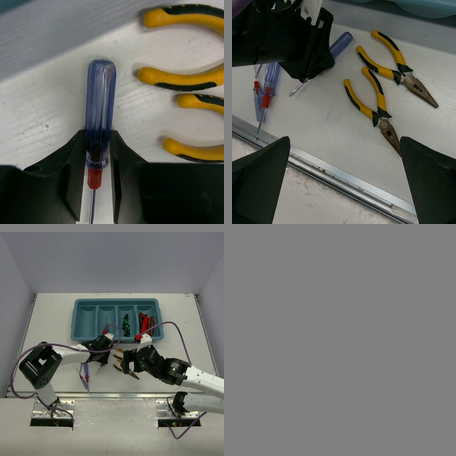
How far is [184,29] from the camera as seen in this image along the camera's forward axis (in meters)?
0.13

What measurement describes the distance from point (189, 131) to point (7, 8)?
0.538ft

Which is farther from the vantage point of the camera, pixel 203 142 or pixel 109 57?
pixel 203 142

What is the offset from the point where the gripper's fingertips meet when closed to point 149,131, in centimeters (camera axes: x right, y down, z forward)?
(4.3, -0.2, 0.5)

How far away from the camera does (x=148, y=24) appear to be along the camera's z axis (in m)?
0.12

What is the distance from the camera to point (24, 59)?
0.412 feet

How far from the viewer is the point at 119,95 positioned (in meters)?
0.14

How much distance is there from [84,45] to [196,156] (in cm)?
12.4

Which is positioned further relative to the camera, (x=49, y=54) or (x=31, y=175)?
(x=49, y=54)

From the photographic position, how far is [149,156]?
0.16 m

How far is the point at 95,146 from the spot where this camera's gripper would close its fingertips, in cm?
1.4

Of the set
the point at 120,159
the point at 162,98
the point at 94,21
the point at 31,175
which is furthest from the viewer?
the point at 162,98

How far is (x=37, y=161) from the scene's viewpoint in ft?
0.49

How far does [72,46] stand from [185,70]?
0.285 ft

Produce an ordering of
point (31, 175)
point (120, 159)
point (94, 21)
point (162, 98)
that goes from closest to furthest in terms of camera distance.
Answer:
point (31, 175)
point (120, 159)
point (94, 21)
point (162, 98)

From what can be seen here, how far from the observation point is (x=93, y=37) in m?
0.13

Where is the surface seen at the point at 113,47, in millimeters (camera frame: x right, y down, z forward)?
(1, -46, 130)

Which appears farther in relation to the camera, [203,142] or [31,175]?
[203,142]

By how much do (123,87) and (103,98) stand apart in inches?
0.85

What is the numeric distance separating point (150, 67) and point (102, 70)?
0.03 metres

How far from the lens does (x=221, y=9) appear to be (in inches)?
4.79

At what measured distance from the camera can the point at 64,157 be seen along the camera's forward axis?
0.288ft

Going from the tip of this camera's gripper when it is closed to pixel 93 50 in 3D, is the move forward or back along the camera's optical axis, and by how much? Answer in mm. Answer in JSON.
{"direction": "back", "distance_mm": 20}

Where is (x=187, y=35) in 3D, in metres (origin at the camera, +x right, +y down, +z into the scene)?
(0.055, -0.056, 0.134)

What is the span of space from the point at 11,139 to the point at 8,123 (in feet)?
0.05

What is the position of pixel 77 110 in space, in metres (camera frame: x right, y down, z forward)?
(-0.027, -0.001, 0.141)

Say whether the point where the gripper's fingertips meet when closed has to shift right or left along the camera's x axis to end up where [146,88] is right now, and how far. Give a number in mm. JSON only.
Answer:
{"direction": "right", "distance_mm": 38}
